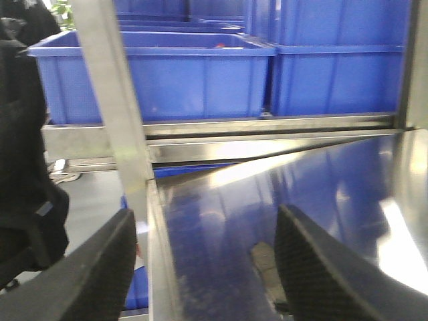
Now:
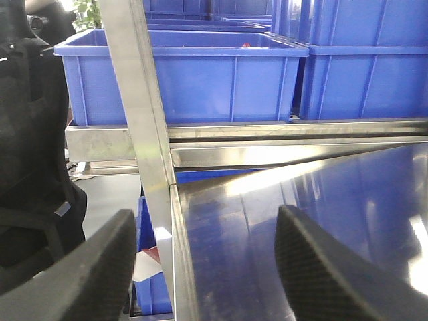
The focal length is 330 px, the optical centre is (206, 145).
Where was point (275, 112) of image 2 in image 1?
[248, 109]
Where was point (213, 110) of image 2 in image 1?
[188, 107]
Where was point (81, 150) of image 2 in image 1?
[60, 148]
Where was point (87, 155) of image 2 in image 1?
[66, 153]
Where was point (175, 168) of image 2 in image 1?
[152, 164]
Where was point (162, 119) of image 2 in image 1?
[138, 117]
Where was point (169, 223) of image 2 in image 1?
[147, 216]
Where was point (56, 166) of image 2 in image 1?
[36, 166]
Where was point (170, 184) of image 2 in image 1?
[148, 180]
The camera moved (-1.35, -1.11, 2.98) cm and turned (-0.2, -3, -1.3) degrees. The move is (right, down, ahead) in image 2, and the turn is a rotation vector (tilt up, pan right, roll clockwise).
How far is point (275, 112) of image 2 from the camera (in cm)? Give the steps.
Same point in image 1: (248, 109)
Lens distortion: small
With the camera's turn undone = (248, 109) rotated by (0.2, 3, 1.3) degrees = (267, 109)
Parallax in x = 267 - 275 = -8 px, too small to triangulate
Depth: about 70.6 cm
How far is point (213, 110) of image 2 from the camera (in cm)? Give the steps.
Same point in image 1: (188, 107)
Lens distortion: small
With the camera's turn undone = (188, 107) rotated by (0.2, 3, 1.3) degrees = (206, 106)
Parallax in x = 206 - 213 = -7 px, too small to triangulate
Depth: about 68.8 cm
